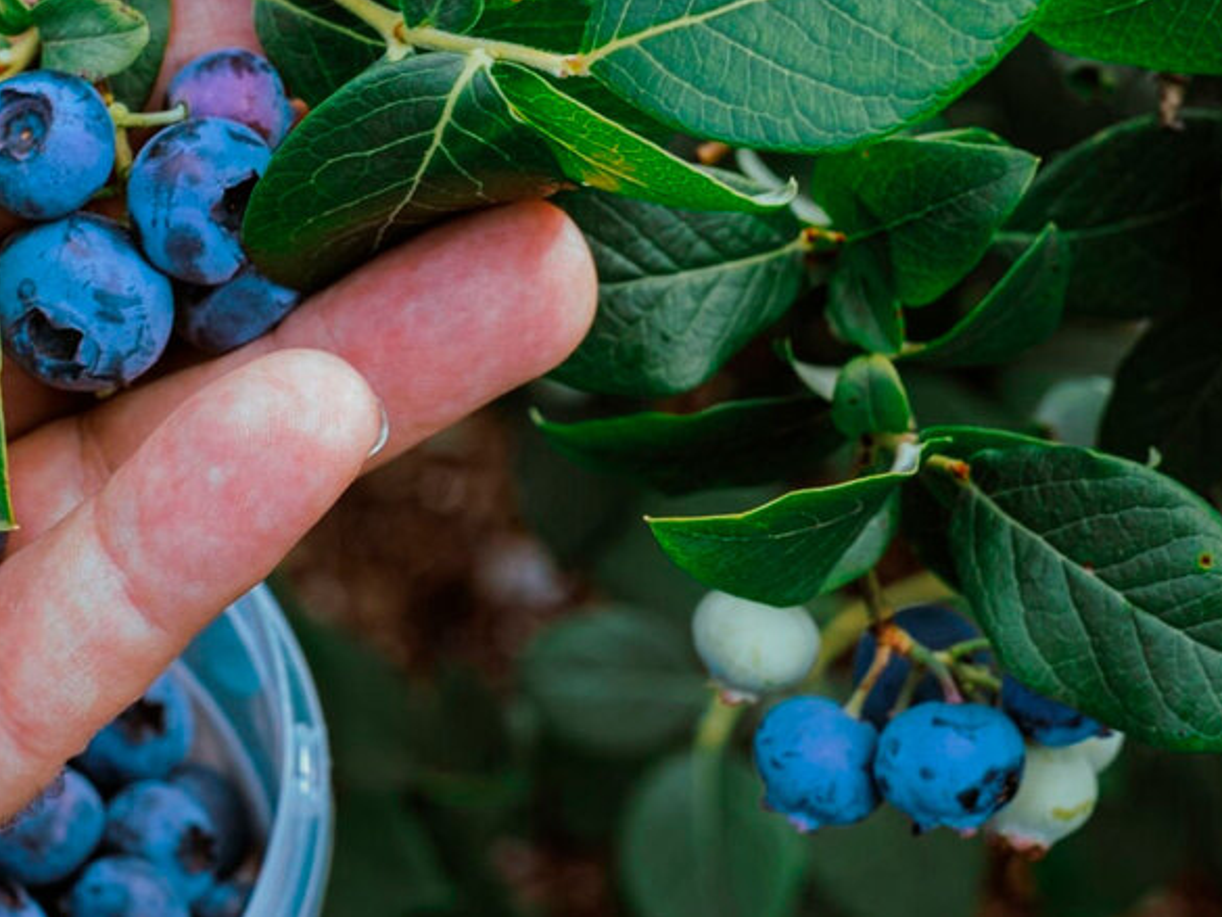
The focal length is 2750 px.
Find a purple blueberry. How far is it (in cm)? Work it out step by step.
Position in the image: (82, 303)
Edges: (13, 239), (149, 366)
Span in the image = sqrt((149 - 13)^2 + (366 - 239)^2) = 186 px
Real span: about 1.9 cm
Distance from the camera = focal length * real span / span in the image = 2750 * 1.9 / 186 = 28.1 cm
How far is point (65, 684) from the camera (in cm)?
29.9
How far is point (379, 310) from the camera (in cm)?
29.6
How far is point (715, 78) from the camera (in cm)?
25.0
